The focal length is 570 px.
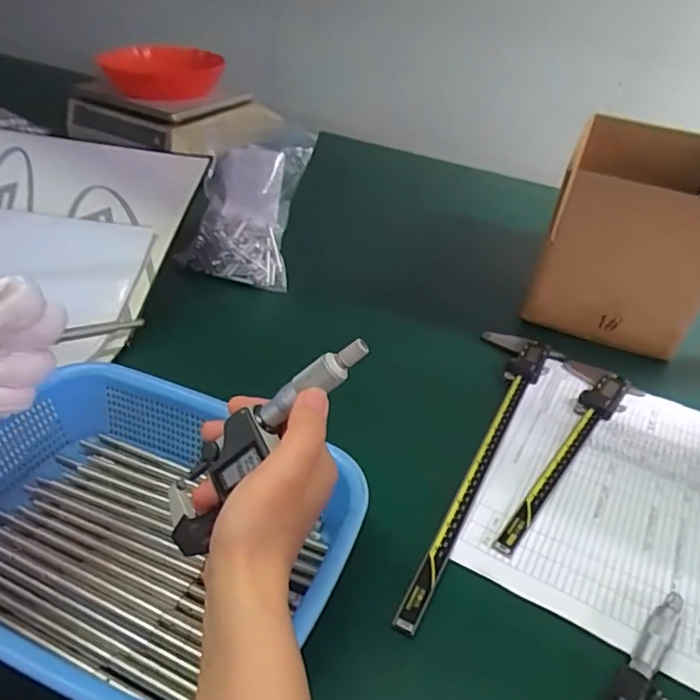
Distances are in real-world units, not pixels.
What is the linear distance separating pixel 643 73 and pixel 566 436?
1.254 m

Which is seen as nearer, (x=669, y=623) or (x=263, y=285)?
(x=669, y=623)

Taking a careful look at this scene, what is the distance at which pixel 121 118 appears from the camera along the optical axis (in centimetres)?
83.4

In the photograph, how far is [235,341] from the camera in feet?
2.261

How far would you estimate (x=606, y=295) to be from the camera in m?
0.643

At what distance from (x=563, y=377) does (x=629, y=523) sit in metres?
0.187

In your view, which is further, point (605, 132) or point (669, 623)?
point (605, 132)

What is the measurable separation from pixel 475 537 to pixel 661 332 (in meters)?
0.354

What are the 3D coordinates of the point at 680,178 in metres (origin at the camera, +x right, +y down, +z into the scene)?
(0.429, -0.223, 0.736)

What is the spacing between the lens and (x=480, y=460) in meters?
0.507

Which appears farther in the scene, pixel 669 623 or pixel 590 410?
pixel 590 410

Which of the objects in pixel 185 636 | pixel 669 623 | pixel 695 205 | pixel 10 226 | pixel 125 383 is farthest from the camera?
pixel 10 226

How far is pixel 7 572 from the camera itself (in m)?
0.364

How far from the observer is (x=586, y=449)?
1.737 ft

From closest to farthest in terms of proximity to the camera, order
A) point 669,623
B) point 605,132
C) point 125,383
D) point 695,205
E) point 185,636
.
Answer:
point 185,636 < point 669,623 < point 125,383 < point 695,205 < point 605,132

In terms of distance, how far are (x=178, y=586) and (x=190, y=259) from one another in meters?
0.428

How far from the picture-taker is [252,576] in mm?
259

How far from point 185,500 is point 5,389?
11.7 centimetres

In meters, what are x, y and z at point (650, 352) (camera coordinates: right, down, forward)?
(0.346, 0.003, 0.652)

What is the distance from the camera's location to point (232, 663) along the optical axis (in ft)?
0.807

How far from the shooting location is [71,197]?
2.109 ft

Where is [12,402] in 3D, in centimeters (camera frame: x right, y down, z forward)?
(-18.5, 2.9, 31.0)

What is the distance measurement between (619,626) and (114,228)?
0.598 m
